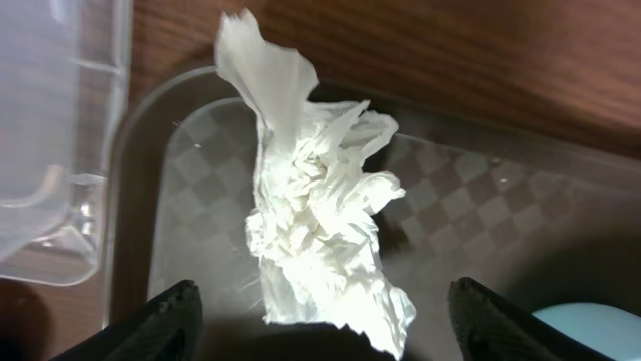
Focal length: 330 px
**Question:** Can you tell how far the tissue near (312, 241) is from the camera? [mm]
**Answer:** 124

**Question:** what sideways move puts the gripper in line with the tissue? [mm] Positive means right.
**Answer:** -3

